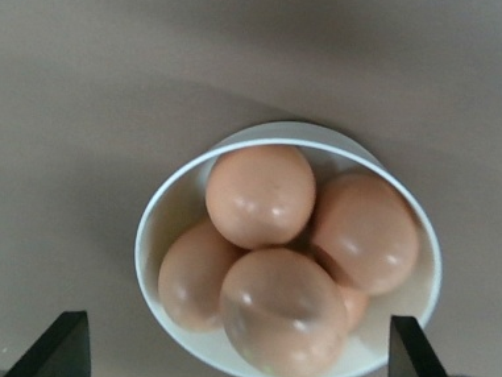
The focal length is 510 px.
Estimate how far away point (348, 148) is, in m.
0.19
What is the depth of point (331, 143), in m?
0.19
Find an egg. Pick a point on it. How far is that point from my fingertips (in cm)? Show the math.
Where the fingertips would meet: pixel (243, 326), depth ≈ 16.4 cm
Egg: pixel (261, 187), depth ≈ 17.9 cm
Forward = object depth - fingertip depth = 17.9 - 16.4 = 1.5 cm
Right of the fingertips ≈ 0.5 cm
Down from the fingertips ≈ -4.3 cm
Total distance = √(forward² + right² + down²) = √(1.5² + 0.5² + (-4.3)²) = 4.6 cm
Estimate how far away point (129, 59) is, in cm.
21.4
